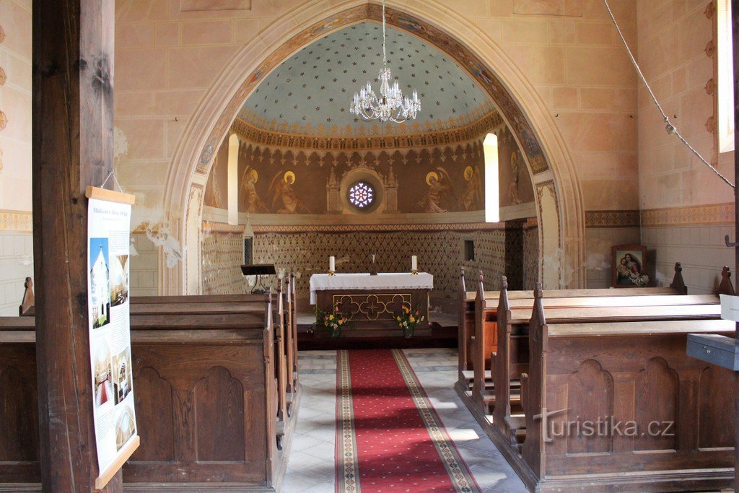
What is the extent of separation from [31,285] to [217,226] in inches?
251

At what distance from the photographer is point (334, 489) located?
4309 mm

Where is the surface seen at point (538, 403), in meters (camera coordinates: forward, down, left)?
(4.06, 1.13, -1.21)

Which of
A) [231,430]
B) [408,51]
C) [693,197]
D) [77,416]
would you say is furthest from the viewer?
[408,51]

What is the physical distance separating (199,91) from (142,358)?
258 inches

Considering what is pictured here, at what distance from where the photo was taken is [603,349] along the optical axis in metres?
4.07

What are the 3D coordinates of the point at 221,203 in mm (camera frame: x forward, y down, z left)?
(13039, -999, 3423)

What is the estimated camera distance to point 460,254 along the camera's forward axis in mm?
14609

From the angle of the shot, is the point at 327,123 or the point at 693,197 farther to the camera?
the point at 327,123

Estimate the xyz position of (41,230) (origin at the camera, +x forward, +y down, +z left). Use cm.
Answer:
(277, -8, 161)

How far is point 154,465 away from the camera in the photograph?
13.4ft

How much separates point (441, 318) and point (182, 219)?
21.3ft

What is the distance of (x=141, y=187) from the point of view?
9359 mm

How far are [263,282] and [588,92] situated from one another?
8.59m

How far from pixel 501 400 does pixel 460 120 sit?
10.4 m

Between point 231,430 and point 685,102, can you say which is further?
point 685,102

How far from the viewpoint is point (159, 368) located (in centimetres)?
401

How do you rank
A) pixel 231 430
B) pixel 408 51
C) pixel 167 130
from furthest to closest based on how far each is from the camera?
1. pixel 408 51
2. pixel 167 130
3. pixel 231 430

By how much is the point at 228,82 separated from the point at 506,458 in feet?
24.2

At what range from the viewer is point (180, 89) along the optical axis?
9461mm

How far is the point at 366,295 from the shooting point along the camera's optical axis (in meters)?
11.0

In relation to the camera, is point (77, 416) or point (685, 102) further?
point (685, 102)

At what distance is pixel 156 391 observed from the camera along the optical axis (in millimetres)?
4039
